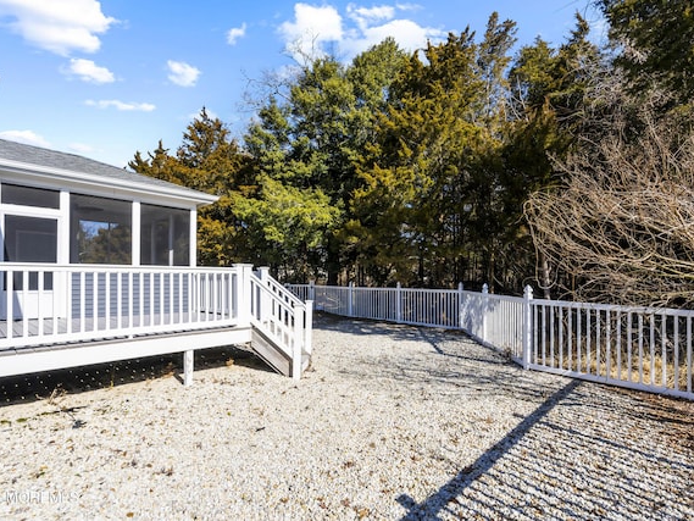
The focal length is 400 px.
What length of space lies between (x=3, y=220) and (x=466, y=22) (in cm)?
1688

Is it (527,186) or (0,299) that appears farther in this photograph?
(527,186)

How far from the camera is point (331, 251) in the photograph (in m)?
17.1

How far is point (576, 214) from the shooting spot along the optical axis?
4.22 metres

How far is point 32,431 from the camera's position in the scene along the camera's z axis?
4.05m

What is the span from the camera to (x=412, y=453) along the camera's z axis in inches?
137

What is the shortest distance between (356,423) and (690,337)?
4101 millimetres

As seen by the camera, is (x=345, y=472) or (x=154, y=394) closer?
(x=345, y=472)

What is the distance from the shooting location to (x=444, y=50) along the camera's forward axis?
13.7 m

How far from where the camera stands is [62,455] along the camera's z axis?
350 cm

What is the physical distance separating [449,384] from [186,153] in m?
20.6

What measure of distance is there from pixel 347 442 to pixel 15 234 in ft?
20.8

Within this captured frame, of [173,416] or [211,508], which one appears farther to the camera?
[173,416]

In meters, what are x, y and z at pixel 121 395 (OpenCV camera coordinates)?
(-2.94, 1.77, 5.17)

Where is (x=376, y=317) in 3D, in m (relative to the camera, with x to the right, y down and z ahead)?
(1.00, 1.95, 13.44)

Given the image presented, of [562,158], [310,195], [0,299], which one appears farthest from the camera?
[310,195]

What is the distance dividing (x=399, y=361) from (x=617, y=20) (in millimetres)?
7245

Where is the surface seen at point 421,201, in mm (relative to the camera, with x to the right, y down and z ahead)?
(2182, -1717, 11598)

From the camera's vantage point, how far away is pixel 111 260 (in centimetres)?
784

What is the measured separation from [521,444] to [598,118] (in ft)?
29.9

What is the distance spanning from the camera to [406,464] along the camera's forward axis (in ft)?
10.8

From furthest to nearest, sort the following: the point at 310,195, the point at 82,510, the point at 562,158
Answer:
the point at 310,195
the point at 562,158
the point at 82,510

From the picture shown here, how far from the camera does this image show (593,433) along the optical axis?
12.4ft
